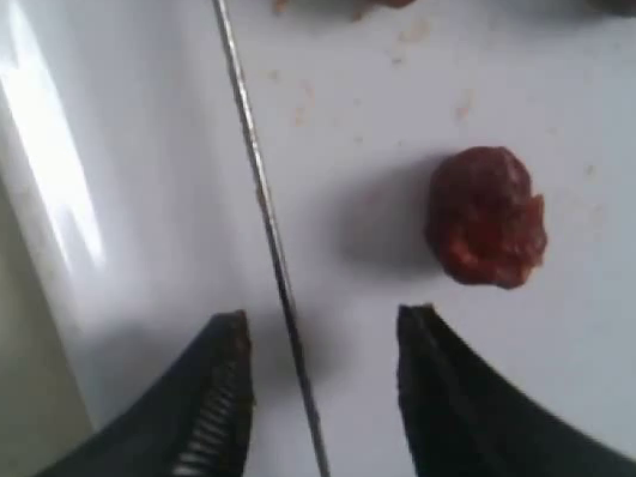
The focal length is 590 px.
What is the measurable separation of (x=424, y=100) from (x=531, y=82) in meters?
0.022

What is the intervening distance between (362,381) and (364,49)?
7.6 centimetres

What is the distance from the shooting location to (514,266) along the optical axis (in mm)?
111

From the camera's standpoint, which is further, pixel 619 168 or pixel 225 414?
pixel 619 168

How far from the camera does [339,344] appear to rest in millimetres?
139

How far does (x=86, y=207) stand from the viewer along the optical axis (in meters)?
0.128

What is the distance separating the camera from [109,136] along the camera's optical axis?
4.95 inches

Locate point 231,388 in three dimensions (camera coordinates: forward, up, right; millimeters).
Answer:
(102, -25, -15)

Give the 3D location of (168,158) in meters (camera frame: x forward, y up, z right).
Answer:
(0.127, 0.017, -0.033)

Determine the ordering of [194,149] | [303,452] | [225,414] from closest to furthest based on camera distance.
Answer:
[225,414] < [194,149] < [303,452]

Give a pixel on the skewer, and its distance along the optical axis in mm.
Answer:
(260, 193), 129 mm

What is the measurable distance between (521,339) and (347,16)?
3.23 inches

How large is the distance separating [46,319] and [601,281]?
4.99 inches

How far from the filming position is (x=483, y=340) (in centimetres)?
13.8

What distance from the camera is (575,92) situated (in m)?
0.122

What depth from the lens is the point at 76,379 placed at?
0.142 m

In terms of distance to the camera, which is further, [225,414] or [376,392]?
[376,392]

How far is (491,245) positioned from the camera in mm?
111
